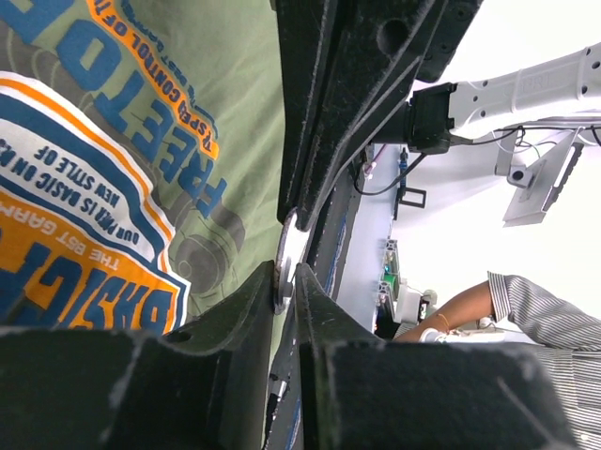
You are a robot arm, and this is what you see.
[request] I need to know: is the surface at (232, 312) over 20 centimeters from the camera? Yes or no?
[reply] no
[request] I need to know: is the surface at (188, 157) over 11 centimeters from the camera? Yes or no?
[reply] yes
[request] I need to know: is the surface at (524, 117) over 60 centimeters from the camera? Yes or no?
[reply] no
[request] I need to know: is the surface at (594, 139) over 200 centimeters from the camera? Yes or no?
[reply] no
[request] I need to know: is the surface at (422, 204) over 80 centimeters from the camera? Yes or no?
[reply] yes
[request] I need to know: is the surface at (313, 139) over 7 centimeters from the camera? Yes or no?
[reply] yes
